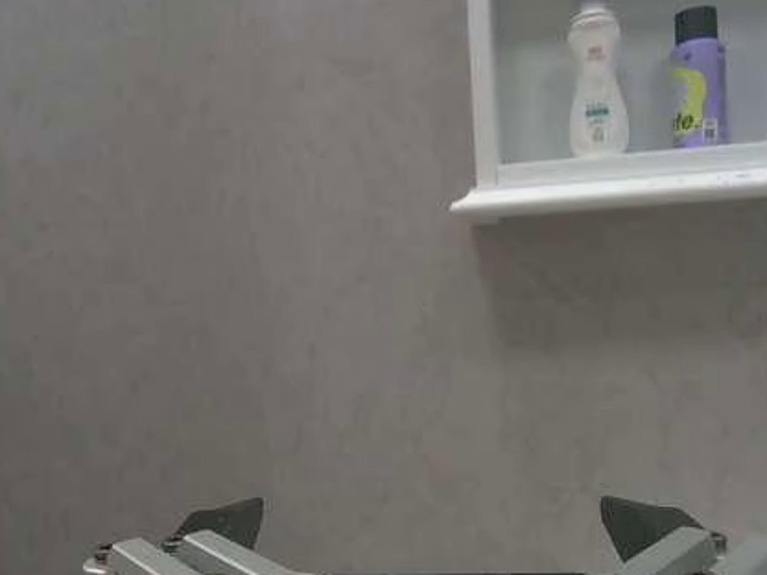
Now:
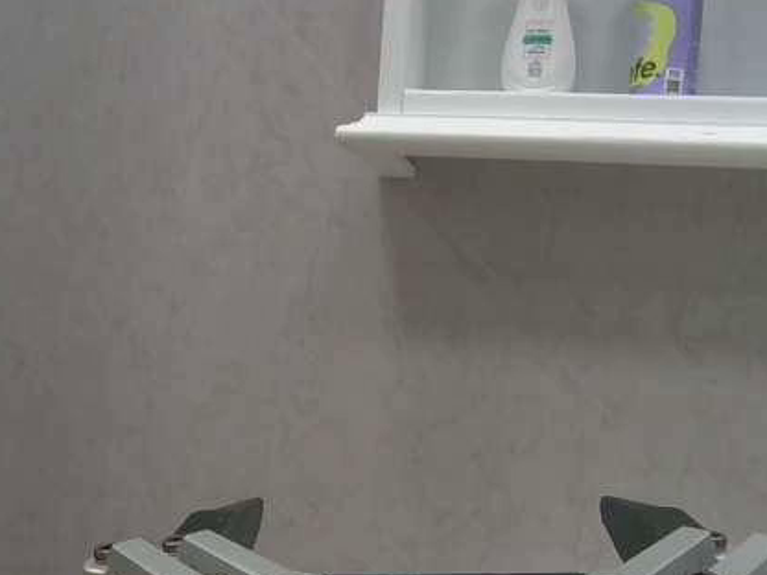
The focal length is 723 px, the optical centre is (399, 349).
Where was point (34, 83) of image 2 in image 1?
[172, 181]
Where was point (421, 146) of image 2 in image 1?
[514, 210]
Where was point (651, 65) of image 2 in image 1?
[690, 119]
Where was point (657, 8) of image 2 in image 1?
[689, 73]
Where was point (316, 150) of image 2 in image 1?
[416, 209]
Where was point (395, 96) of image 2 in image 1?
[491, 172]
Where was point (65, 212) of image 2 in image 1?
[211, 283]
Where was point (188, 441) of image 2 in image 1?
[338, 457]
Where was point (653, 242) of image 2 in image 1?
[705, 253]
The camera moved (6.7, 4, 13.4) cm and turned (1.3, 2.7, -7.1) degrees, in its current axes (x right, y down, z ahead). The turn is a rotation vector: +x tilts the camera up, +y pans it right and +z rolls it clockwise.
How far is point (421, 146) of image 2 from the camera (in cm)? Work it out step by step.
In image 1: (514, 210)
Lens distortion: small
Without the rotation = (514, 210) rotated by (-1.3, -2.7, 7.1) degrees = (494, 241)
Disparity in y = 241 − 146 = 95 px
Pixels from centre = 241 − 349 = -108 px
Depth = (focal length × move down − pixels from centre × move ahead) ÷ disparity = (723 × 4 − (-108) × 13.4) ÷ 95 = (2892 − (-1447.2)) ÷ 95 = 4339.2 ÷ 95 = 45.7 cm
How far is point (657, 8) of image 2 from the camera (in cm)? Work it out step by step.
In image 1: (689, 73)
Lens distortion: small
Without the rotation = (689, 73) rotated by (-1.3, -2.7, 7.1) degrees = (678, 131)
Disparity in y = 131 − 8 = 123 px
Pixels from centre = 131 − 349 = -218 px
Depth = (focal length × move down − pixels from centre × move ahead) ÷ disparity = (723 × 4 − (-218) × 13.4) ÷ 123 = (2892 − (-2921.2)) ÷ 123 = 5813.2 ÷ 123 = 47.3 cm
